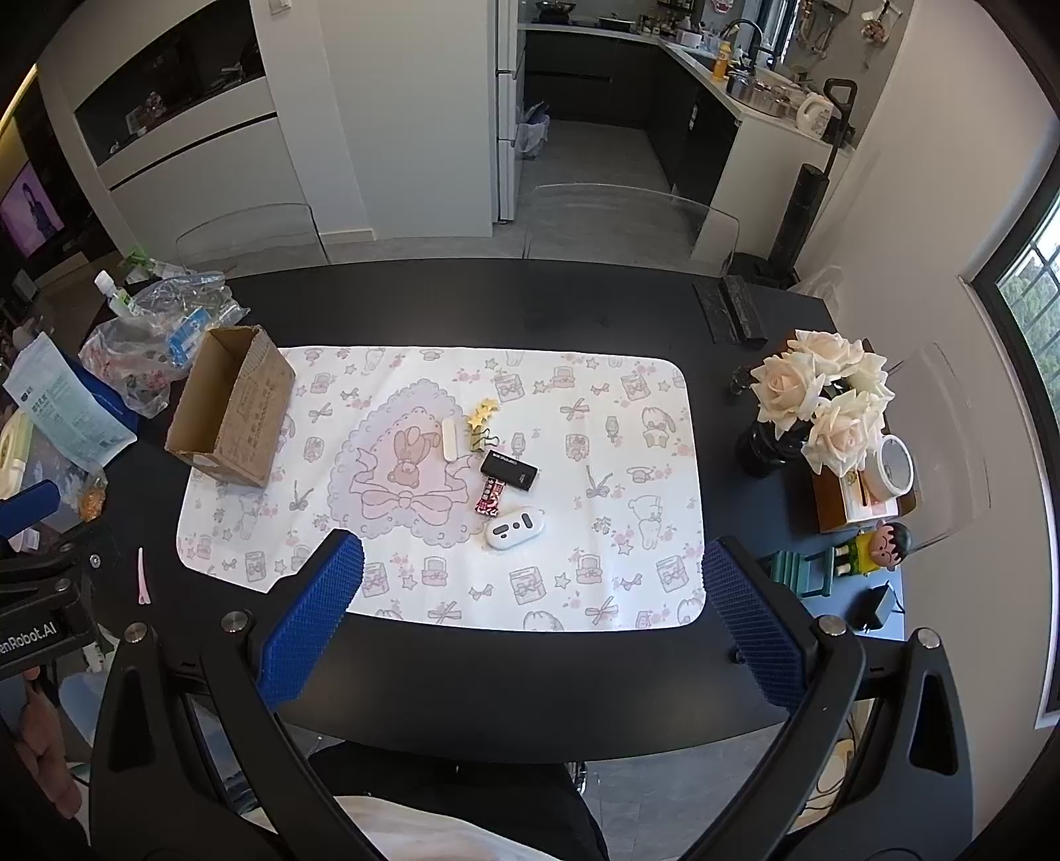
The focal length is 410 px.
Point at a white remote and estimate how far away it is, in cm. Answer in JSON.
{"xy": [521, 524], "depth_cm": 48.6}
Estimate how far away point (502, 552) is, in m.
0.48
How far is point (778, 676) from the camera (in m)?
0.07
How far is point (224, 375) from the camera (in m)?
0.51
